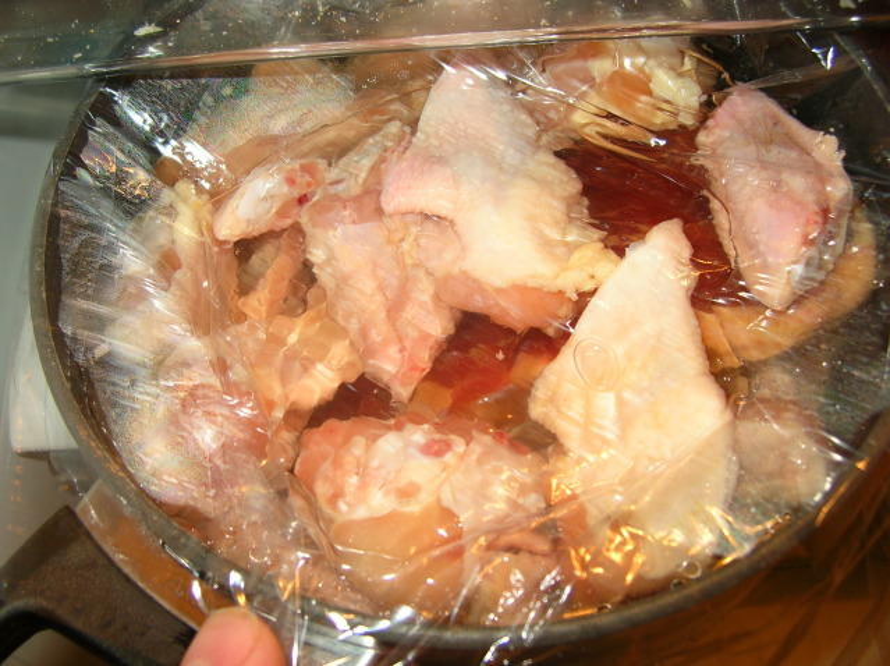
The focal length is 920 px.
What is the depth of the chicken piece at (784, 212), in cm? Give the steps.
Edges: (741, 86), (801, 294)
Physical size ~ 7.1 cm
Apparent size = sqrt((801 - 741)**2 + (294 - 86)**2) = 216 px
Distance = focal length * physical size / apparent size = 920 * 7.1 / 216 = 30.2 cm
